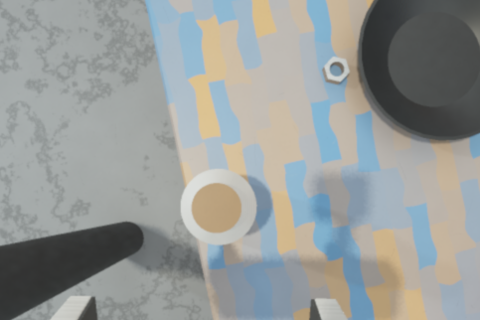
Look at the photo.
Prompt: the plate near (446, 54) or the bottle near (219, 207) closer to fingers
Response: the bottle

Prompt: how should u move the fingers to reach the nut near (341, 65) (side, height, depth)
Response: 10.2 centimeters to the right / 8.1 centimeters up / 25.6 centimeters forward

